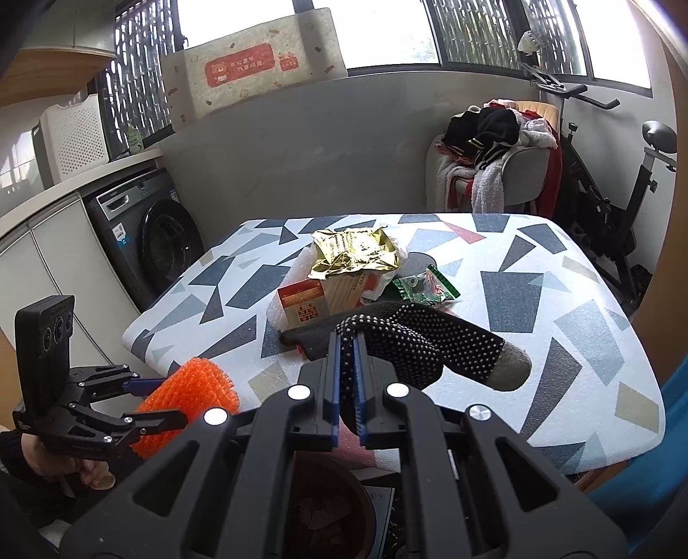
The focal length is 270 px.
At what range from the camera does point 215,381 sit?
0.620ft

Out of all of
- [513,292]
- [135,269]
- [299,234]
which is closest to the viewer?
[513,292]

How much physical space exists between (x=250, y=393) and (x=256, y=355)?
2.57 inches

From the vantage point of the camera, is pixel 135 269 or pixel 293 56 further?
pixel 293 56

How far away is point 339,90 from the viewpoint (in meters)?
1.052

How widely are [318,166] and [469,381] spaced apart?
1.225 m

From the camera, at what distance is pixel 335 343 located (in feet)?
0.366

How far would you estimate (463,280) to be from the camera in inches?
15.56

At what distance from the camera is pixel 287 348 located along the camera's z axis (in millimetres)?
354

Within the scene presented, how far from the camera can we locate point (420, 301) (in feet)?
1.129

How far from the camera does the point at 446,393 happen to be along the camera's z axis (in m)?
0.246

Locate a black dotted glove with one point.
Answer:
[422,340]

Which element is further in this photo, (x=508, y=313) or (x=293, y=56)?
(x=293, y=56)

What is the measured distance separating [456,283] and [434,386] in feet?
0.636

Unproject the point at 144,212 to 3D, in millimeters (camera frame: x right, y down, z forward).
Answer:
(-836, -264, 855)

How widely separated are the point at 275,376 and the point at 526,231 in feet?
1.844

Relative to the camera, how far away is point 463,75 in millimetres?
1022

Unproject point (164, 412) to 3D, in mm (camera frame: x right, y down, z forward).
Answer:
(-134, 102, 144)
